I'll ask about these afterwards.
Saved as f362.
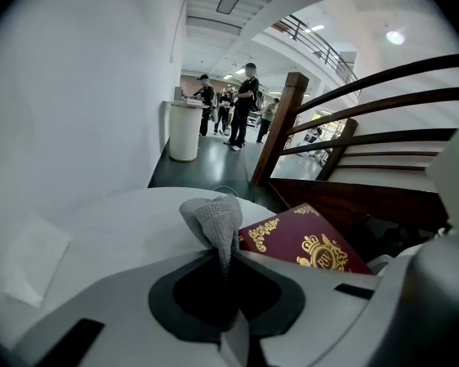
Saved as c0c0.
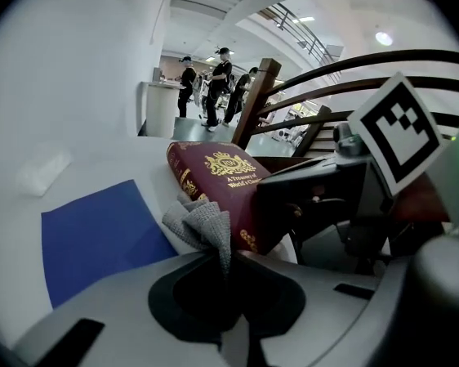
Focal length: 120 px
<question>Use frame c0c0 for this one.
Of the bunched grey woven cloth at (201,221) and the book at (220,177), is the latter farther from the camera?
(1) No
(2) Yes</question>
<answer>(2)</answer>
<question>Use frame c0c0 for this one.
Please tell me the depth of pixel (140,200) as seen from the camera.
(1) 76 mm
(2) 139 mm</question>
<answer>(2)</answer>
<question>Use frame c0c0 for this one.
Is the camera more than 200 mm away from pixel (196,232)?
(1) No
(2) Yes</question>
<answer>(1)</answer>
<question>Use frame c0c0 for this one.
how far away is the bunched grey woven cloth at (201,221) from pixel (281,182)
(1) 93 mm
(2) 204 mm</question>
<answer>(1)</answer>
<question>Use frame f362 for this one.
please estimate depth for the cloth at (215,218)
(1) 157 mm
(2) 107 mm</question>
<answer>(2)</answer>
